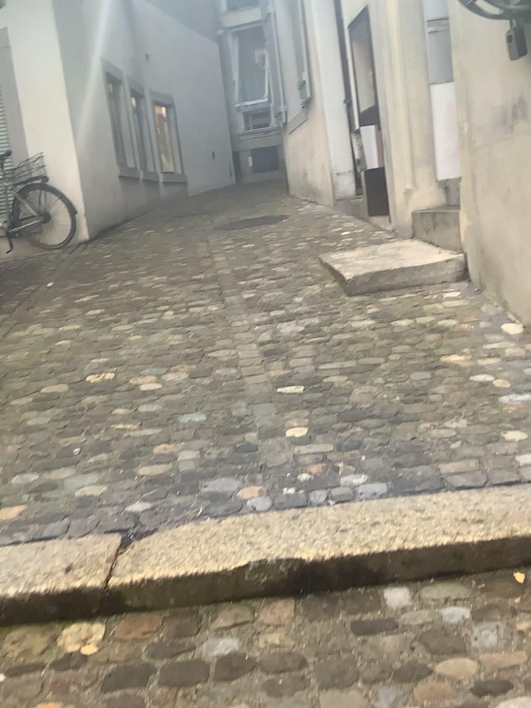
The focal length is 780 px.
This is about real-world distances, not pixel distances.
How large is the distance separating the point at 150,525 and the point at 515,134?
86.8 inches

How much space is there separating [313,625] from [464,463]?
0.80m

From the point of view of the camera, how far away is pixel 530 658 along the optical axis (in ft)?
5.65

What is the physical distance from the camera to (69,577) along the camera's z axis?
2.08 meters

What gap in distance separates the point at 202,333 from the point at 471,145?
5.33 ft

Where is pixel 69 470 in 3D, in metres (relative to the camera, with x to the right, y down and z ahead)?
(-0.67, 0.40, 2.69)

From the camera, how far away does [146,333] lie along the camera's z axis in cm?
398

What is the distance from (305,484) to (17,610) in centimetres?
89

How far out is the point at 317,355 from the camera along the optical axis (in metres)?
3.43

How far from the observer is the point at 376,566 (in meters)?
2.03

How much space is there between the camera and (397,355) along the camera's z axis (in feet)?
10.9

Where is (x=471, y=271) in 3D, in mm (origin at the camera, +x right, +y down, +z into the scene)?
(1094, -440, 4127)

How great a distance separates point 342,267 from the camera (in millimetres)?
4521

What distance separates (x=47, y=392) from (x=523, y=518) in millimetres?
2078

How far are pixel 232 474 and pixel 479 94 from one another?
2.21 m

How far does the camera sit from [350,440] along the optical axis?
8.74ft

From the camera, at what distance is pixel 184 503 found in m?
2.39

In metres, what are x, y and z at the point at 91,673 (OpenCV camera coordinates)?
(-0.40, 0.74, 1.83)
